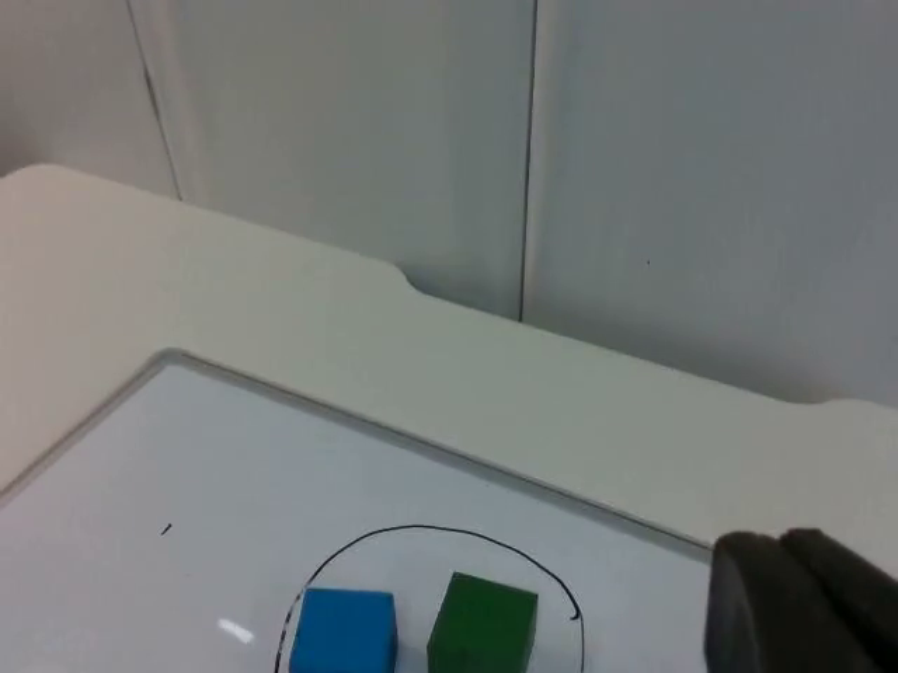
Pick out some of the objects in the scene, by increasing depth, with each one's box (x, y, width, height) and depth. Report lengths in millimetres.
blue cube: [289, 589, 108, 84], 456 mm
green cube: [428, 572, 109, 101], 457 mm

